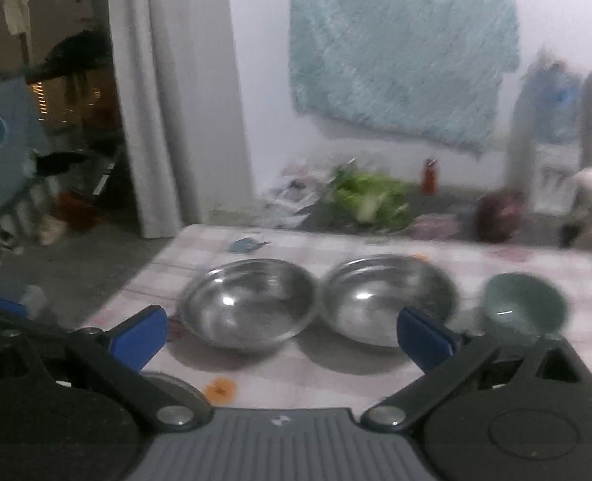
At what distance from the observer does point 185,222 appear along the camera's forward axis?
1.88 metres

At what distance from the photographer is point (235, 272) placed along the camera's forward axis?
0.48 m

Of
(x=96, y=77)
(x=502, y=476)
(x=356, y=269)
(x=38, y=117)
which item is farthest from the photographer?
(x=96, y=77)

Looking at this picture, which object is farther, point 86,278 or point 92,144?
point 92,144

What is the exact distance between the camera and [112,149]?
1.80 m

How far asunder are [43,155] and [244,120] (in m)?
1.17

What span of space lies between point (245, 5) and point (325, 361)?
1.81 metres

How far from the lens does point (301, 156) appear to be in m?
2.34

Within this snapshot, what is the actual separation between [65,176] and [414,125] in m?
2.26

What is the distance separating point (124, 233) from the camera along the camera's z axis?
1.89 meters

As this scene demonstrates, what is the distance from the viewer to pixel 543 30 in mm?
1380

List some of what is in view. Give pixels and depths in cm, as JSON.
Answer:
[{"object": "tall white appliance", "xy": [565, 139], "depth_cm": 146.0}, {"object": "curtain", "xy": [144, 76], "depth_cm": 142.7}, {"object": "small green bowl", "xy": [524, 303], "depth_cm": 38.4}, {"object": "red bottle", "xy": [431, 175], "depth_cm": 195.2}, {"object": "table", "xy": [324, 380], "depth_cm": 36.7}]

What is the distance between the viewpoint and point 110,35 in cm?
129.0

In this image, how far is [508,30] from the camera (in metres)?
1.49

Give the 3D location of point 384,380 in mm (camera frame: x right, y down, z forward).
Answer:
(96, 150, 357)

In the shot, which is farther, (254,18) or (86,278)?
(254,18)

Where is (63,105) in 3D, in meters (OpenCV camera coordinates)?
(-1.706, -0.982, 2.113)

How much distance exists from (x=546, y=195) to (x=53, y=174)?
2.81 m
